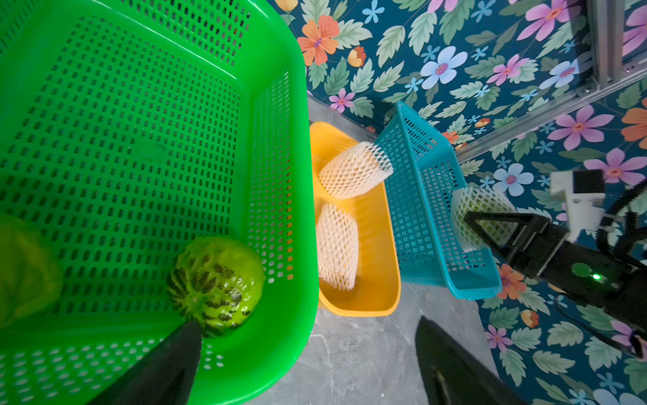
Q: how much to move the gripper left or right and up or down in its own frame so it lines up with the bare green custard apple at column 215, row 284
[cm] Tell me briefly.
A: Move the gripper 6.9cm to the left and 3.2cm down.
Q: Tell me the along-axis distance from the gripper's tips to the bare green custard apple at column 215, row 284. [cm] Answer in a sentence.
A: For the fingertips to be even with the bare green custard apple at column 215, row 284, the arm must advance 5.6cm.
